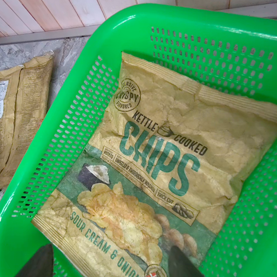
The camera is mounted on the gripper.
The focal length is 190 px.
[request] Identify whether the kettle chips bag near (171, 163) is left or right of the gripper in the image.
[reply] Right
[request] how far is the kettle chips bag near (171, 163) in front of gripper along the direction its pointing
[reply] 14 centimetres
